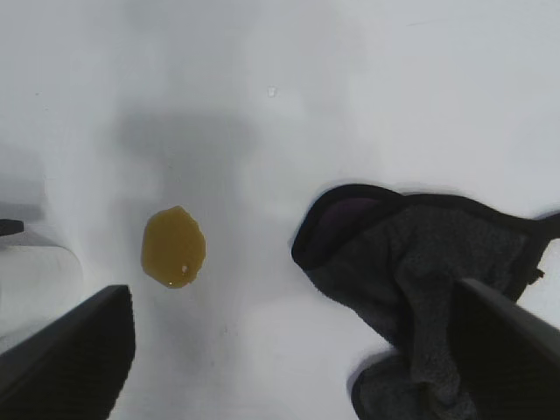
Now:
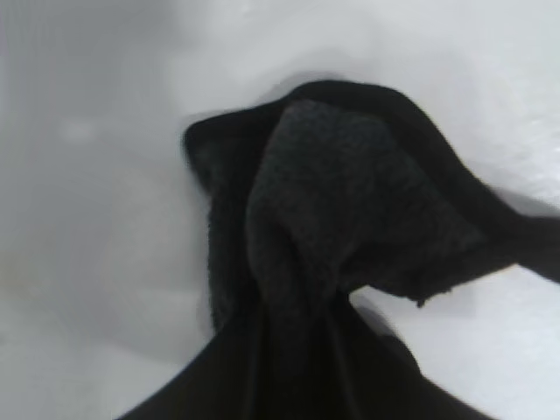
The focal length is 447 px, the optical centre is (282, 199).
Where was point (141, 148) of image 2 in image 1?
[219, 161]
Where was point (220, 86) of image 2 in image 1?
[256, 129]
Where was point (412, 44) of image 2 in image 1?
[345, 103]
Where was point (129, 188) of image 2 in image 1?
[213, 181]
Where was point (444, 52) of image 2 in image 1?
[360, 105]
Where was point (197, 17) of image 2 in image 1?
[247, 99]
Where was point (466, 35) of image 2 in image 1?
[370, 97]
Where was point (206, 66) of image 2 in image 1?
[250, 120]
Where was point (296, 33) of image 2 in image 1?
[291, 103]
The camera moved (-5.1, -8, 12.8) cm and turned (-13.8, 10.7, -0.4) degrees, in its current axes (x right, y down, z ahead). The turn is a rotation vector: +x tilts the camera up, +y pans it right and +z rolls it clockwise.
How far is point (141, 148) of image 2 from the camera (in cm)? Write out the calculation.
Same point in image 1: (219, 161)
Lens distortion: small
Corrected for the turn = (219, 161) rotated by (13.8, -10.7, 0.4) degrees = (125, 42)
Disparity in y = 42 − 148 = -106 px
Pixels from centre = 42 − 199 = -157 px
Depth = (focal length × move down − pixels from centre × move ahead) ÷ disparity = (447 × (-8) − (-157) × 12.8) ÷ (-106) = (-3576 − (-2009.6)) ÷ (-106) = -1566.4 ÷ (-106) = 14.8 cm
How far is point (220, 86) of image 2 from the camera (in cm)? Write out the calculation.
Same point in image 1: (256, 129)
Lens distortion: small
Corrected for the turn = (256, 129) rotated by (13.8, -10.7, 0.4) degrees = (166, 7)
Disparity in y = 7 − 86 = -79 px
Pixels from centre = 7 − 199 = -192 px
Depth = (focal length × move down − pixels from centre × move ahead) ÷ disparity = (447 × (-8) − (-192) × 12.8) ÷ (-79) = (-3576 − (-2457.6)) ÷ (-79) = -1118.4 ÷ (-79) = 14.2 cm
